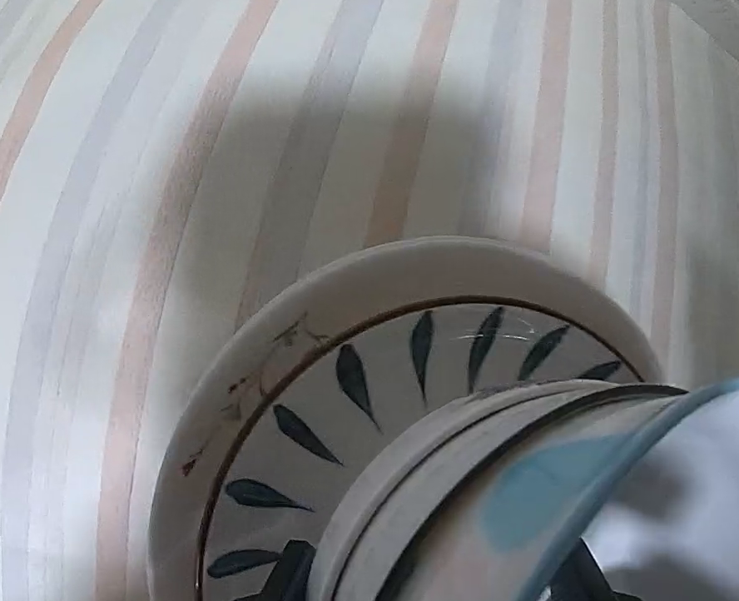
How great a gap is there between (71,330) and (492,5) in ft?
0.762

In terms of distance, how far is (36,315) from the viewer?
0.152m

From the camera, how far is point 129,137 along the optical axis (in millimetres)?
170

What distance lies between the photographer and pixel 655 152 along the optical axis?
23.8cm

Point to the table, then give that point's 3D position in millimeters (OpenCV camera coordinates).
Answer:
(14, 284), at (-126, -13, 152)

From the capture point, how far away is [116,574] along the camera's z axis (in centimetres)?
14.4

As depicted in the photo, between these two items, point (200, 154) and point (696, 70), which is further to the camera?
point (696, 70)

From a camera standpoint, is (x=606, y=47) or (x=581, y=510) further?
(x=606, y=47)

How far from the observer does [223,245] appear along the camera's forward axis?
174 mm

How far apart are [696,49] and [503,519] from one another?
35.8 cm

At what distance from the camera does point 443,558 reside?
71 mm

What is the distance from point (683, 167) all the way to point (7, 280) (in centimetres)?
32.1

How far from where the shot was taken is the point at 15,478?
0.460ft

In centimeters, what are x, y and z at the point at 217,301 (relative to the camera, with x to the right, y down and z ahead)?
(-5.1, -0.1, 17.0)

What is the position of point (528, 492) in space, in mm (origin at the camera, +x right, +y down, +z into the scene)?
(23, 28, 69)

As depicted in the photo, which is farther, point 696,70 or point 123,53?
point 696,70

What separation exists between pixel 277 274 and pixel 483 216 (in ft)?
0.276

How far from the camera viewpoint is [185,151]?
175 mm
